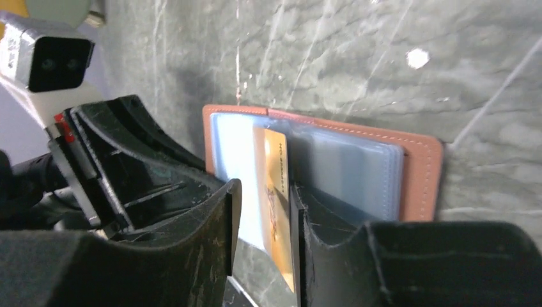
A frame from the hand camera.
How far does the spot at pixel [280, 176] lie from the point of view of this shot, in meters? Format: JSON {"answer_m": 0.154}
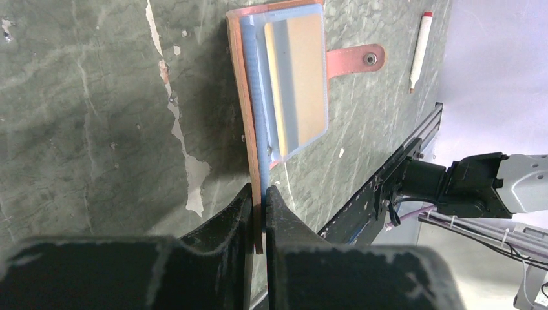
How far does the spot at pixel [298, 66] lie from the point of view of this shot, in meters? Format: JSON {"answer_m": 0.178}
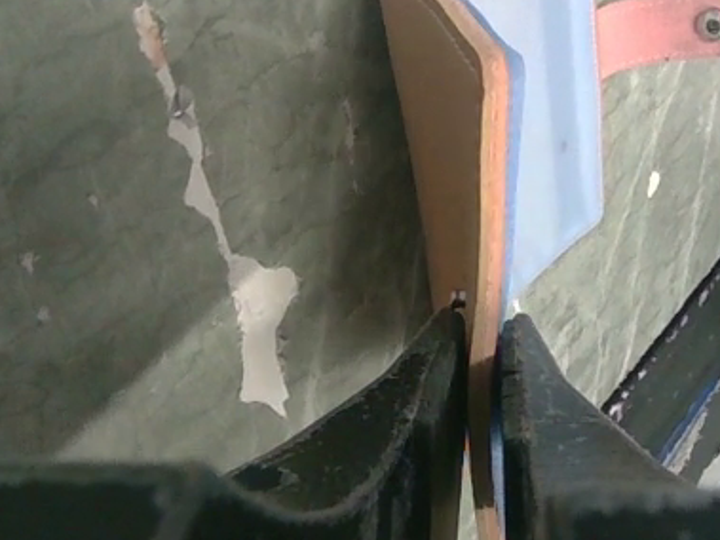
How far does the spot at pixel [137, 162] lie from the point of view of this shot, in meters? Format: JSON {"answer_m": 0.144}
